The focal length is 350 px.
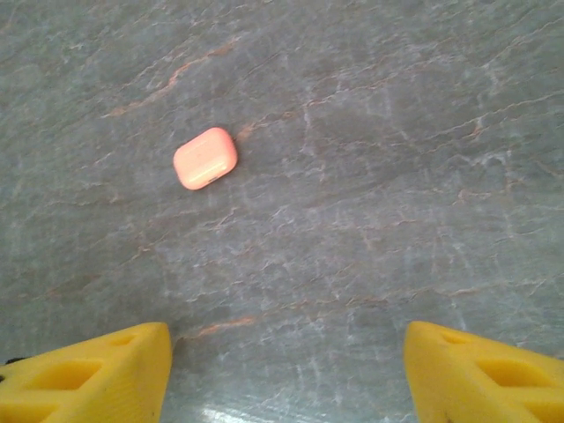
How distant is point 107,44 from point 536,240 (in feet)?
1.565

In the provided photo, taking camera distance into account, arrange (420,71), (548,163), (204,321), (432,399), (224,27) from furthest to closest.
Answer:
(224,27)
(204,321)
(420,71)
(548,163)
(432,399)

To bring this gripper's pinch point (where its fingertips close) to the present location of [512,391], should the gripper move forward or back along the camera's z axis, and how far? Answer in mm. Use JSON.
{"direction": "back", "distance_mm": 34}

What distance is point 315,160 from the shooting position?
29.5cm

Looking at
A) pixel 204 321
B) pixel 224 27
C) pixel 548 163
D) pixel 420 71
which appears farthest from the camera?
pixel 224 27

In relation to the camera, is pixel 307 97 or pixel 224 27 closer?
pixel 307 97

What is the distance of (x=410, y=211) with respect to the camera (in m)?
0.262

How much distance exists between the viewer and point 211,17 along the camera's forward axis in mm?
365

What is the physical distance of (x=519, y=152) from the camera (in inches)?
9.65

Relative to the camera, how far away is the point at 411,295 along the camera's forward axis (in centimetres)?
25.1

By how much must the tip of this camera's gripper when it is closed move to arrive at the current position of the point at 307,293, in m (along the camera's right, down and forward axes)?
(0.017, 0.032, 0.183)

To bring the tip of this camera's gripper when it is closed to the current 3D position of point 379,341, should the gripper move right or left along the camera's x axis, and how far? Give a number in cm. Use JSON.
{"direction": "right", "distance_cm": 6.9}

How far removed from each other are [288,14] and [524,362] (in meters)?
0.347

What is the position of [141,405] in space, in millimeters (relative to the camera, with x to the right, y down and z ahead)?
(-33, 45, 77)

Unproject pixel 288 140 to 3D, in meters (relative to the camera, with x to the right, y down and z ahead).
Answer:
(0.003, -0.061, 0.307)

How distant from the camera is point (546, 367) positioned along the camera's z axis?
0.217ft

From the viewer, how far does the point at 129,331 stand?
3.29 inches

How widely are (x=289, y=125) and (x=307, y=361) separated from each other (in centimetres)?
19.9

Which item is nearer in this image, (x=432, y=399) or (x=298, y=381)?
(x=432, y=399)

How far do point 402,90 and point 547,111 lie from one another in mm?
103

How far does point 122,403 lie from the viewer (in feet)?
0.226

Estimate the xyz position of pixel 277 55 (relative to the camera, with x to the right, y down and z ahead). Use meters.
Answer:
(-0.008, -0.147, 0.328)

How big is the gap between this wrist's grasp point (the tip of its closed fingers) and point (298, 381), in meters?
0.199

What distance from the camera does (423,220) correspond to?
25.8cm

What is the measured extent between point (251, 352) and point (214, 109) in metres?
0.228

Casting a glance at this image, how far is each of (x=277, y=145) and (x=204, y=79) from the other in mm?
114

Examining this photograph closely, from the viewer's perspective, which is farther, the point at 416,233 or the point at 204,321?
the point at 204,321
